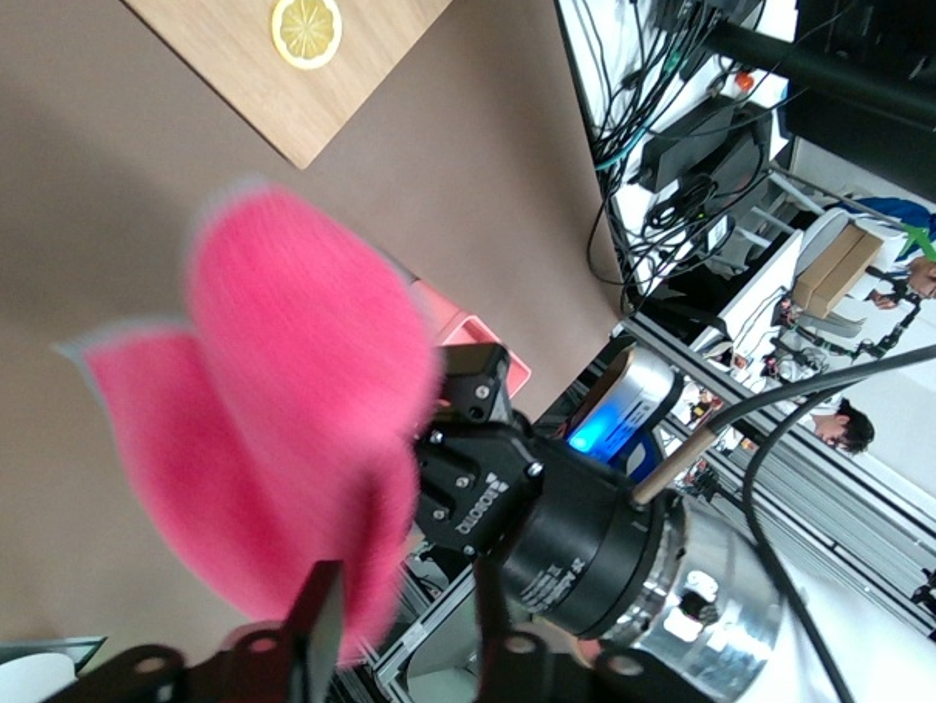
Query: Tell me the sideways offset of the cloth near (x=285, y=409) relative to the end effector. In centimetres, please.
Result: left by 3.8
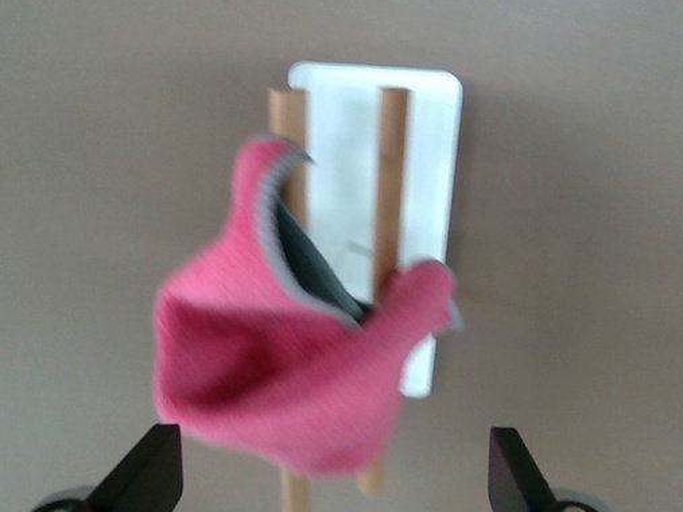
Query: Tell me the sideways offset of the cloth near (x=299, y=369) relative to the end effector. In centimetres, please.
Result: left by 1.8
